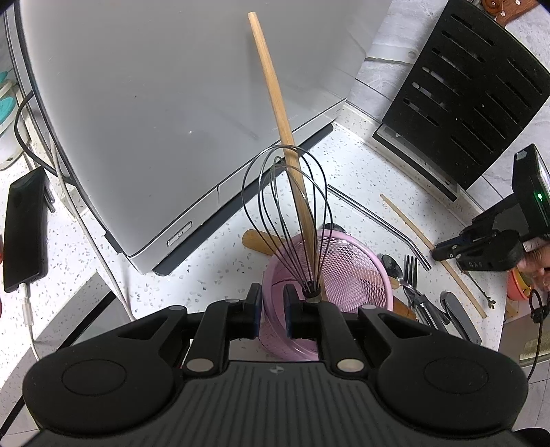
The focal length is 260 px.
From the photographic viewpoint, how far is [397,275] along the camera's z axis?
0.28 meters

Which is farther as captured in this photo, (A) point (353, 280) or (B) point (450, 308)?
(B) point (450, 308)

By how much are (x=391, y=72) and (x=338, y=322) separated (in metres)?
0.37

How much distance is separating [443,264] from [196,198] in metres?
0.33

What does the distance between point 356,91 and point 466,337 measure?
0.40 metres

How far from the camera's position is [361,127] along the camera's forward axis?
1.255 feet

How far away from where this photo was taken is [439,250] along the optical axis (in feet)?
0.94

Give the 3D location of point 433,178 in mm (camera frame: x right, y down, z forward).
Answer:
(229, -73, 316)

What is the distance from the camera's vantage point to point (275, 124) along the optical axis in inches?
8.85

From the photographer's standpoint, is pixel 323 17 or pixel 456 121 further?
pixel 456 121

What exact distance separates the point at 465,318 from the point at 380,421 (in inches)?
12.95

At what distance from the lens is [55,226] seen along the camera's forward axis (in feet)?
0.72

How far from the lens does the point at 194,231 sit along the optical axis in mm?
251

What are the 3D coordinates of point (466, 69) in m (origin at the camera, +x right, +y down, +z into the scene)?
(0.221, -0.185, 0.189)

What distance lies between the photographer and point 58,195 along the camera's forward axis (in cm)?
21.2

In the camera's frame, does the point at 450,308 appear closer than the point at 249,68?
No

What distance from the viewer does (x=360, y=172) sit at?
355 millimetres

